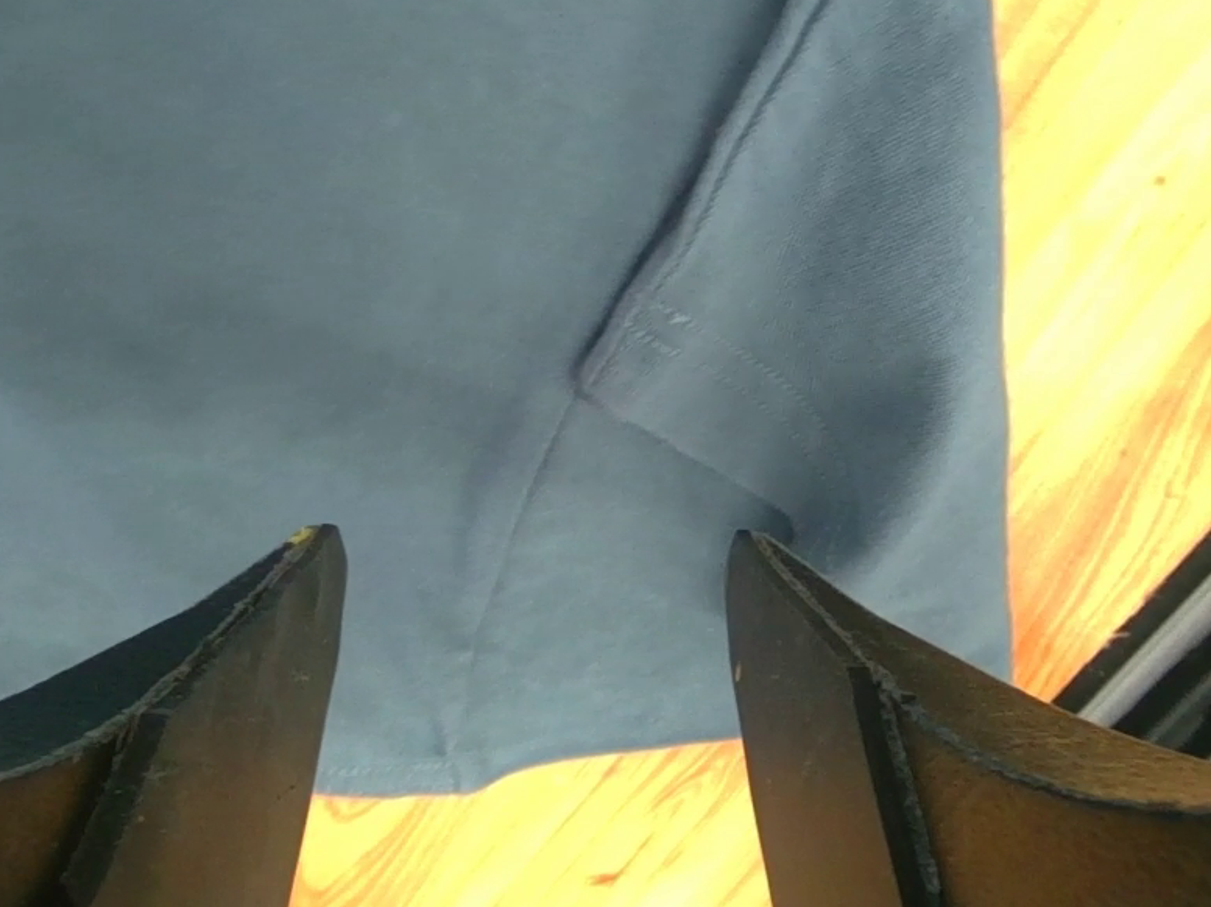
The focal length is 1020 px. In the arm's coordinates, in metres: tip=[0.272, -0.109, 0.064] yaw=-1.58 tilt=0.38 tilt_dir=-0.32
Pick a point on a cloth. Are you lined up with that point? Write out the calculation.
Cloth: pixel (148, 212)
Spot straight below the gripper: (501, 385)
Error right in the image: about -0.060 m
Error up in the image: about 0.037 m
Image right, in the arm's axes = (cos(yaw), sin(yaw)) = (cos(-1.58), sin(-1.58)) = (-0.009, -1.000)
Image up, in the arm's axes = (-sin(yaw), cos(yaw)) = (1.000, -0.009)
Move = error right * image right + error up * image up = -0.060 * (-0.009, -1.000) + 0.037 * (1.000, -0.009) = (0.038, 0.060) m
New position = tip + move = (0.272, -0.109) + (0.038, 0.060) = (0.310, -0.049) m
Length of the move = sqrt(0.038^2 + 0.060^2) = 0.071 m
Lined up (within 0.02 m)? 0.071 >= 0.02, so no
